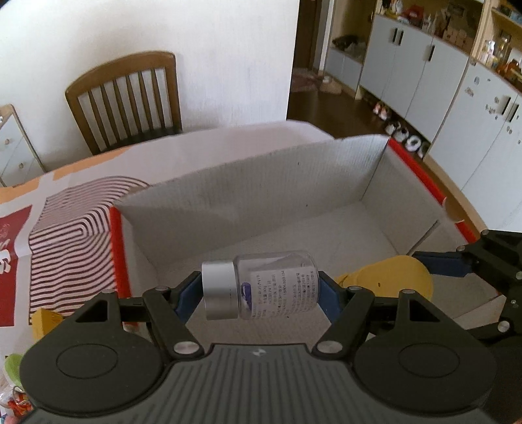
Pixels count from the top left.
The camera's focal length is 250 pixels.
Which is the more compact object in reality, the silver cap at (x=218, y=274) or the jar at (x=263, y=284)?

The silver cap

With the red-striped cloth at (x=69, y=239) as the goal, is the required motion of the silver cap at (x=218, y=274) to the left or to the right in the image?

Left

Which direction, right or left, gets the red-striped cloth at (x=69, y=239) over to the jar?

Right

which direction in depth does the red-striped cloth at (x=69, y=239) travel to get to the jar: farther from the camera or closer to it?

Closer

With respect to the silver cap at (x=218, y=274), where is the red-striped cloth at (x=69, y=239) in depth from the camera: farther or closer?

Farther

